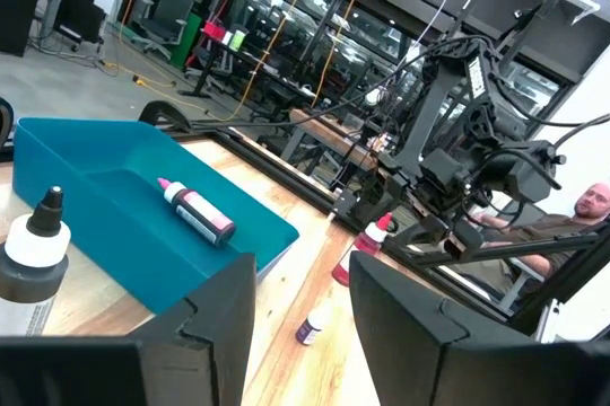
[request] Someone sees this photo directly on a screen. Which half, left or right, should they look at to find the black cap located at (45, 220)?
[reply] left
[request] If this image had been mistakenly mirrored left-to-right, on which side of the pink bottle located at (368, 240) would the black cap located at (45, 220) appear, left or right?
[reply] right
